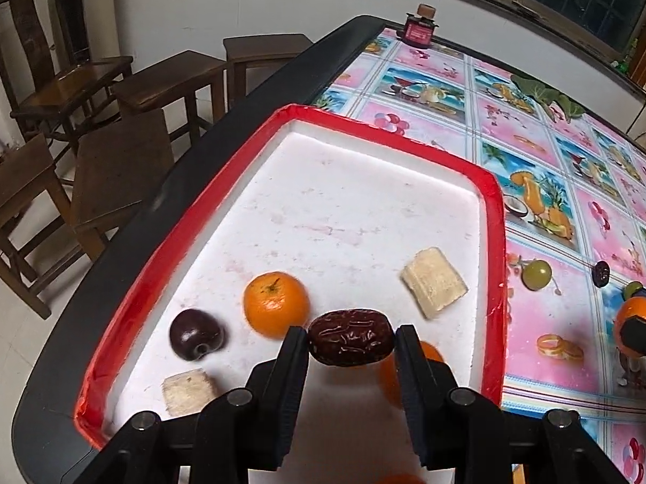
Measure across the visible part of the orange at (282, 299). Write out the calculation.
Actual size ≈ 3.5 cm
Edges: (247, 321), (303, 286)
Apparent size = √((303 - 247)² + (321 - 286)²) = 66 px
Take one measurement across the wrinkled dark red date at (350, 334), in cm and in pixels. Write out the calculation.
Actual size ≈ 2.2 cm
Edges: (348, 309), (353, 366)
Apparent size = √((353 - 348)² + (366 - 309)²) = 57 px
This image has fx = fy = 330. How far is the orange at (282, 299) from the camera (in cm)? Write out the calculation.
Distance = focal length × actual size / apparent size = 330 × 3.5 / 66 = 17.5 cm
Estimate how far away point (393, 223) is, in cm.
25.0
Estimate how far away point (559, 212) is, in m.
0.317
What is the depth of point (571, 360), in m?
0.208
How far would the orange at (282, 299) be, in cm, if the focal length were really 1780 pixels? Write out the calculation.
Distance = focal length × actual size / apparent size = 1780 × 3.5 / 66 = 94.4 cm
